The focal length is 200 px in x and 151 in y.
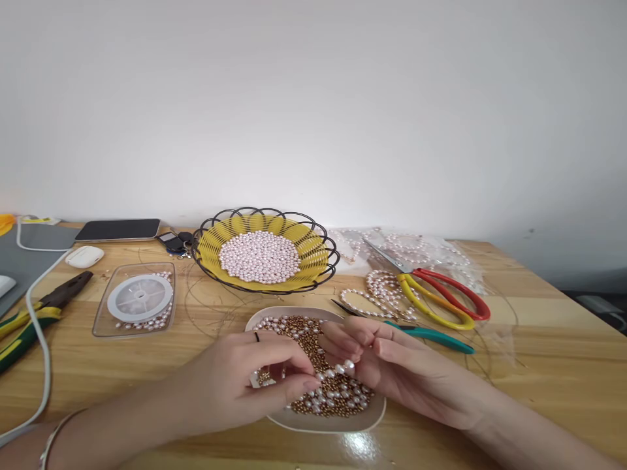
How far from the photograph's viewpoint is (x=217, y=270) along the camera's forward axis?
0.866 ft

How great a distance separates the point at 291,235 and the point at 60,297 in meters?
0.37

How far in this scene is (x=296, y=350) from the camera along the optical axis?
0.555 ft

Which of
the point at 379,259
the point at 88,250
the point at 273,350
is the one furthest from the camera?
the point at 379,259

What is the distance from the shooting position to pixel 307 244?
371 millimetres

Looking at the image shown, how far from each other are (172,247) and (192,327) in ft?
0.55

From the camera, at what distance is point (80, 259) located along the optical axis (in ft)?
0.67

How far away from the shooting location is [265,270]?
1.005ft

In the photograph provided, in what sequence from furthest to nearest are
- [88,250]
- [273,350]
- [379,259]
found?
[379,259] → [88,250] → [273,350]

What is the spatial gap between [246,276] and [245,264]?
26mm

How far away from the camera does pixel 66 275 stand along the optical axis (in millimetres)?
194

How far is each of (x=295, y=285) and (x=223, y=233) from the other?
0.538ft

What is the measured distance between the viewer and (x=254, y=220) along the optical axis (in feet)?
1.21

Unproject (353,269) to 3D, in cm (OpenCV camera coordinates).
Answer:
(6.0, 7.6, 39.4)

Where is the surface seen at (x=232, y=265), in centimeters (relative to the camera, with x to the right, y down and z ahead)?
(-11.7, 6.3, 29.1)

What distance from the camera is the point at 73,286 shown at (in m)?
0.18

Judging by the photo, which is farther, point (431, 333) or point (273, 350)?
point (431, 333)

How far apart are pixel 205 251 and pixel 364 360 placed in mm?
237

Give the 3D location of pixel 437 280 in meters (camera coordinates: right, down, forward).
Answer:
(0.177, 0.094, 0.420)

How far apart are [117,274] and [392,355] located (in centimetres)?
32.4

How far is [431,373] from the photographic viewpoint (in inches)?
7.97

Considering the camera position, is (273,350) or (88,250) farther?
(88,250)

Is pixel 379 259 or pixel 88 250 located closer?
pixel 88 250
